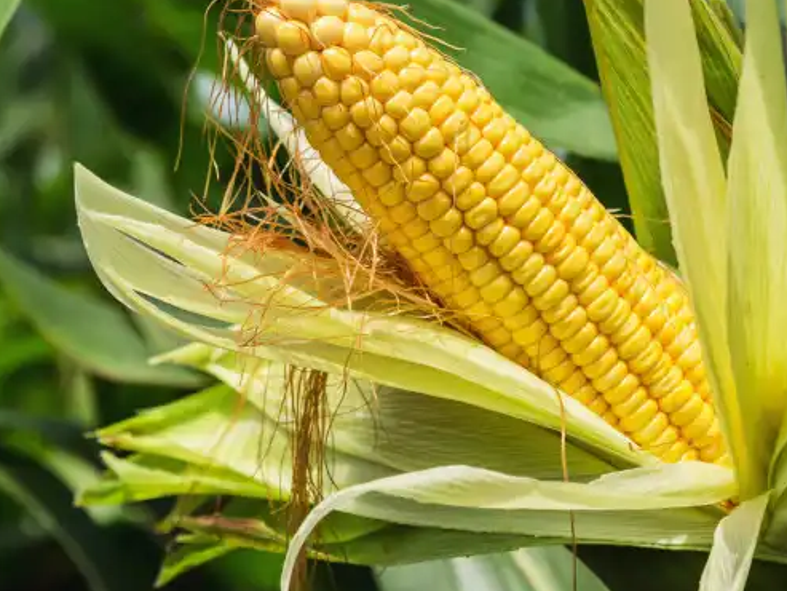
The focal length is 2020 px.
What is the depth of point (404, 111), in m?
0.486
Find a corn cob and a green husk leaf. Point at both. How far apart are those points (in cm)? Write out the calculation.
Corn cob: at (490, 218), depth: about 50.0 cm
Green husk leaf: at (307, 317), depth: about 52.0 cm
Gap across the image: about 5.2 cm
Depth gap = 52.0 - 50.0 = 2.0 cm
Total distance = sqrt(gap across the image^2 + depth gap^2) = sqrt(5.2^2 + 2.0^2) = 5.6 cm
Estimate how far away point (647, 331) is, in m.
0.519
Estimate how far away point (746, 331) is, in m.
0.483
